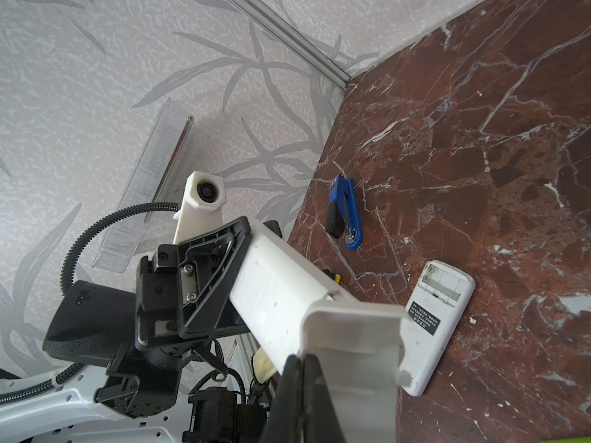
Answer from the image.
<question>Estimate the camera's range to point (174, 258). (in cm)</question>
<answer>It's roughly 19.4 cm from the lens.</answer>
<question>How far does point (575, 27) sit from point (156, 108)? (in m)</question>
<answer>~0.703 m</answer>
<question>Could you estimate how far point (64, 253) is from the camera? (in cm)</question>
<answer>It's 56.3 cm away.</answer>
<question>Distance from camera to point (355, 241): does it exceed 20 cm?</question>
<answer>yes</answer>
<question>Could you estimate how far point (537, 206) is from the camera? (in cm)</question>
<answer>Around 23.3 cm.</answer>
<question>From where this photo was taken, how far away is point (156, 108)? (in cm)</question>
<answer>59.2 cm from the camera.</answer>
